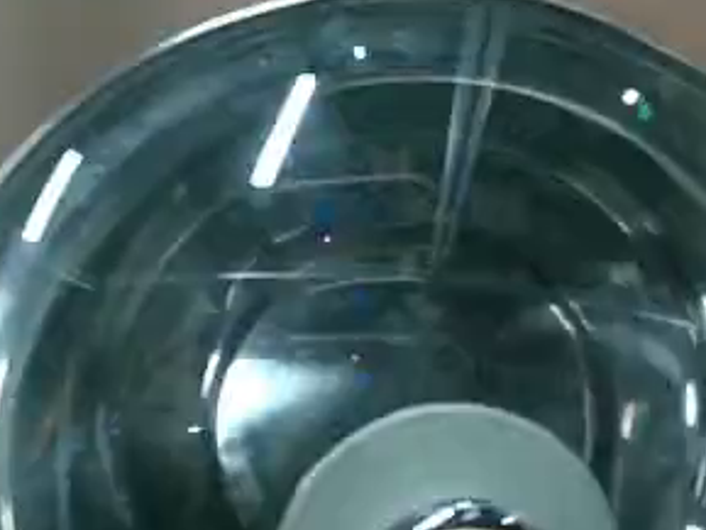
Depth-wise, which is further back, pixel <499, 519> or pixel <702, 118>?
Pixel <702, 118>
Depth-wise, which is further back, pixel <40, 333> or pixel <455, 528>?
Pixel <40, 333>
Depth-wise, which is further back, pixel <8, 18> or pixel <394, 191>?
Pixel <8, 18>
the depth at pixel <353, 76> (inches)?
8.5 inches
